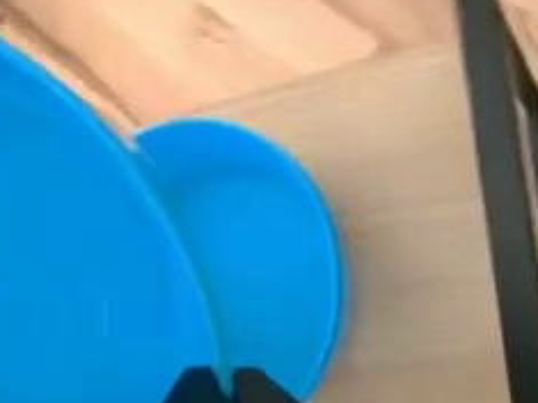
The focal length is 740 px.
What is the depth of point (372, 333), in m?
0.274
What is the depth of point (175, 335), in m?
0.131
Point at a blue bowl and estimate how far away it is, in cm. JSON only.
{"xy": [243, 202], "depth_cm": 27.5}
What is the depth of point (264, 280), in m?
0.270
